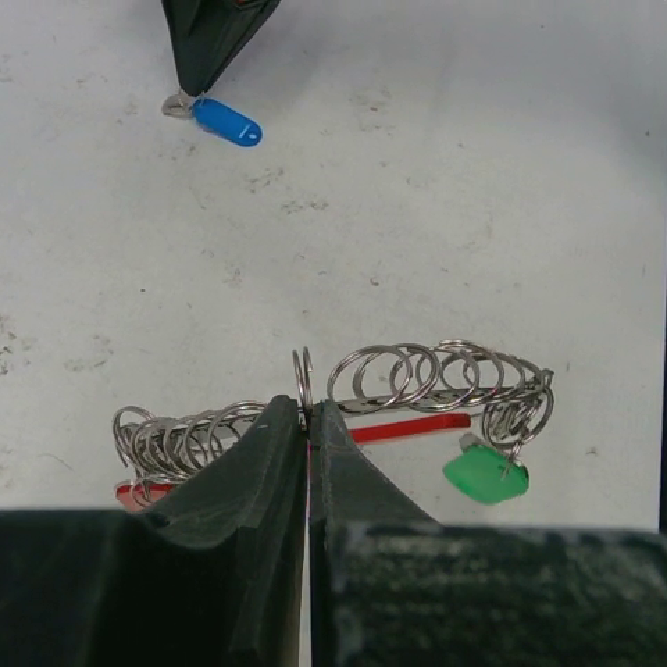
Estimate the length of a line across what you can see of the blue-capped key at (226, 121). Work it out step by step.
Actual size ≈ 5.2 cm
Opposite edges: (192, 105), (261, 139)
Size in the image = √((261 - 192)² + (139 - 105)²) = 77 px
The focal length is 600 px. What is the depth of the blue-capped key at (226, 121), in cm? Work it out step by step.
Depth = focal length · actual size / size in the image = 600 · 5.2 / 77 = 40.5 cm
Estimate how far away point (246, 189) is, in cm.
37.8
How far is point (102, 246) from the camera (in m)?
0.346
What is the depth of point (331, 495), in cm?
8.5
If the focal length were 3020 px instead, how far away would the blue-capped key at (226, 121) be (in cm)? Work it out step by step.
Depth = focal length · actual size / size in the image = 3020 · 5.2 / 77 = 203.9 cm
